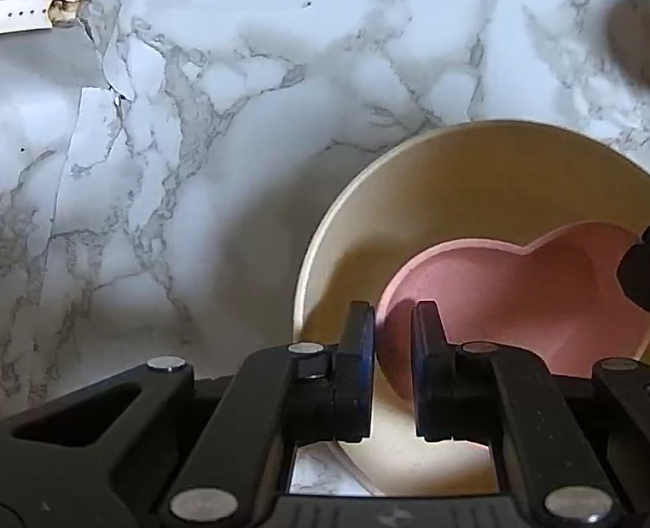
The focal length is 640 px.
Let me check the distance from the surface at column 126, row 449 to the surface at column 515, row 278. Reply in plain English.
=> Somewhere around 12.1 centimetres.
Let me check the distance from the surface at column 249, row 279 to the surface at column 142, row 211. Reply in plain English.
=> Somewhere around 5.7 centimetres.
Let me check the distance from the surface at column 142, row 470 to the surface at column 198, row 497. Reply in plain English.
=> Somewhere around 1.5 centimetres.
